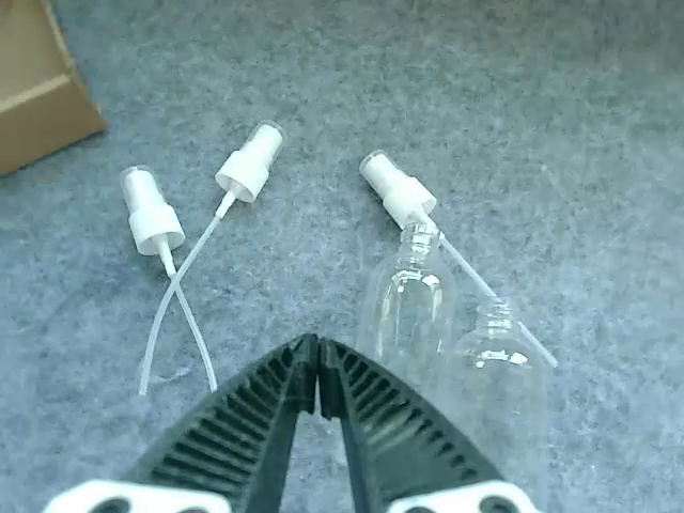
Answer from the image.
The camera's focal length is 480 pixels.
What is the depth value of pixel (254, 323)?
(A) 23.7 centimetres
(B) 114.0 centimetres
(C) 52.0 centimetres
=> A
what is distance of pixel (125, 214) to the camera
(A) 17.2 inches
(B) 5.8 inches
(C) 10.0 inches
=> C
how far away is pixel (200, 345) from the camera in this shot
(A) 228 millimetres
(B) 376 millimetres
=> A
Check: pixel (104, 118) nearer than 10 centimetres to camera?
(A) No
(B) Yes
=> A
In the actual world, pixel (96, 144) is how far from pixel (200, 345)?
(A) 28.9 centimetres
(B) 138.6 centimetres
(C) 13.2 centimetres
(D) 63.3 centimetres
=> C
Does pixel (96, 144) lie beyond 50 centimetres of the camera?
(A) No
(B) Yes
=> A
